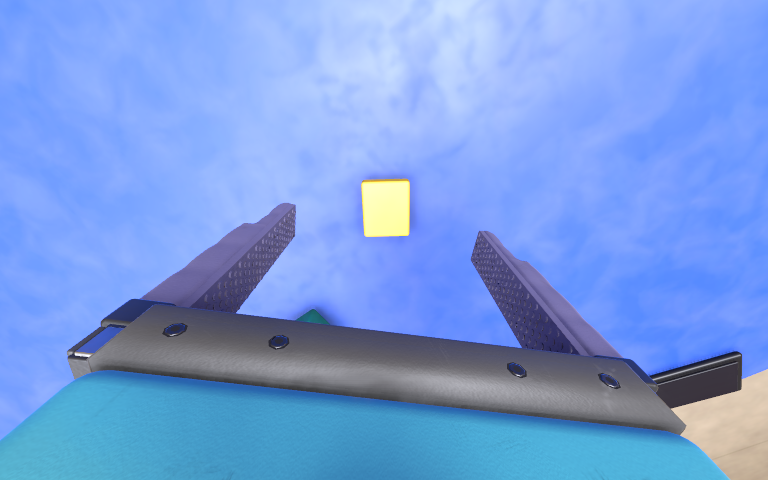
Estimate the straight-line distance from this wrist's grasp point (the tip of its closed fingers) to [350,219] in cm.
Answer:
9.5

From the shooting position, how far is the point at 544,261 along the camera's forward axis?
312 mm

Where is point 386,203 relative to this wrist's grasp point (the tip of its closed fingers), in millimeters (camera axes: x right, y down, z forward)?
(1, -29, 65)

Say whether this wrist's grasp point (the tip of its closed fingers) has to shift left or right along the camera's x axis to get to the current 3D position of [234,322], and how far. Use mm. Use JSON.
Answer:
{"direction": "left", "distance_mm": 39}

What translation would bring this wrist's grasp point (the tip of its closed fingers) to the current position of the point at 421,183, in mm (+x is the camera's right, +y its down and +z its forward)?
(34, -49, 72)

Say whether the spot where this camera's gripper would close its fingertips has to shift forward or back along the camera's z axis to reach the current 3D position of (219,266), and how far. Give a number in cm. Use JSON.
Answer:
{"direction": "back", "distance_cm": 9.4}

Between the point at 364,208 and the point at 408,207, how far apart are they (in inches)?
1.64

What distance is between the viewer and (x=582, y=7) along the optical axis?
0.225m

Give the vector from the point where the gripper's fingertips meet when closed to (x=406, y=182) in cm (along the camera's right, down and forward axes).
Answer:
(1.9, -4.7, 5.8)

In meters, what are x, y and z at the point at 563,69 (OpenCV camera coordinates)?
(0.149, -0.141, 0.242)

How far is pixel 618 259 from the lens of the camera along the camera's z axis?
310 millimetres

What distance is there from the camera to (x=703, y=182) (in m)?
0.278

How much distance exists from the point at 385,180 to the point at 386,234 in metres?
0.052

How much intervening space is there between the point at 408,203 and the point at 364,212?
4.2cm

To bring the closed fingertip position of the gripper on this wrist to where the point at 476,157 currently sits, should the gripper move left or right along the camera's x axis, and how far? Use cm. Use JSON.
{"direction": "right", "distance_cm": 8.4}

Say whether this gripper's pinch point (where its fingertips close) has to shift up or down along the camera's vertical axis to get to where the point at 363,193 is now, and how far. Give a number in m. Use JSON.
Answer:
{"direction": "up", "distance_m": 0.038}

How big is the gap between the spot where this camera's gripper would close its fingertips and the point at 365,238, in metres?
0.097

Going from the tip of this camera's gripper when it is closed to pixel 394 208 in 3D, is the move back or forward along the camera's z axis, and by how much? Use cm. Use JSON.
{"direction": "forward", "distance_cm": 6.7}

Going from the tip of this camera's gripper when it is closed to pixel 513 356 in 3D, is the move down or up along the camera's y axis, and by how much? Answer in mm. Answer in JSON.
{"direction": "down", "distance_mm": 36}

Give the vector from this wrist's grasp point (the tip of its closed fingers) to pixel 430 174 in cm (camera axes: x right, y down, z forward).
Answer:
(4.2, -5.7, 6.8)
